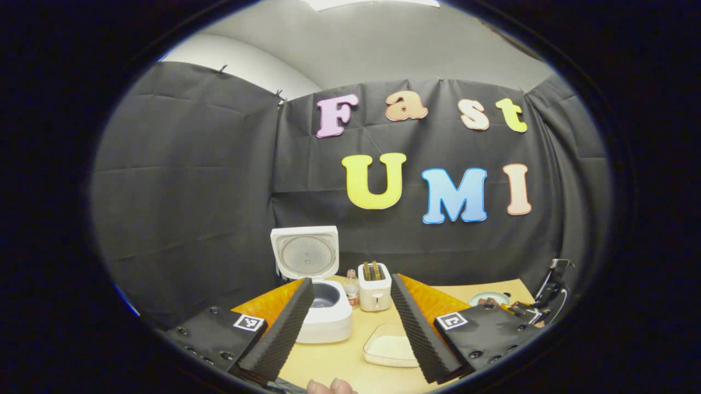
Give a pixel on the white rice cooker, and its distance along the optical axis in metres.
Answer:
[327, 314], 0.409 metres

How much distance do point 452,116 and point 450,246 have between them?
81.5cm

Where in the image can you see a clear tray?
(390, 345)

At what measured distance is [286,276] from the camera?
2.088ft

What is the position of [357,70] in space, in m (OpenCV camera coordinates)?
(0.111, -2.408, 2.121)

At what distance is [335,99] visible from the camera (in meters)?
1.04

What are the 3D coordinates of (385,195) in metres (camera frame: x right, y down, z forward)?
(0.185, -0.029, 0.903)

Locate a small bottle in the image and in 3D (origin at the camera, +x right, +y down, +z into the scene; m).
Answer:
(351, 287), at (0.003, 0.408, 0.640)

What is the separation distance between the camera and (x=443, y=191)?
2.617 ft

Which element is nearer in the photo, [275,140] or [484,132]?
[484,132]

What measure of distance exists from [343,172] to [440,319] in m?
0.97

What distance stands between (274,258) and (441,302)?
121.5 cm

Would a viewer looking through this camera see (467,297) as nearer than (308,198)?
Yes

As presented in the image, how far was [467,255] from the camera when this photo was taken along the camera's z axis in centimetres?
72.0

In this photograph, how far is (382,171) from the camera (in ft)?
3.02

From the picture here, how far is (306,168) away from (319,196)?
230mm

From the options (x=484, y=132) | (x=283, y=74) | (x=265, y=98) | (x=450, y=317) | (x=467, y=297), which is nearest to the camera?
(x=450, y=317)

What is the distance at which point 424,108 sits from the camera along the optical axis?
824 mm

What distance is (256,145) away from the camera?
1020mm

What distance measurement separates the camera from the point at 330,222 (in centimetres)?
101.0
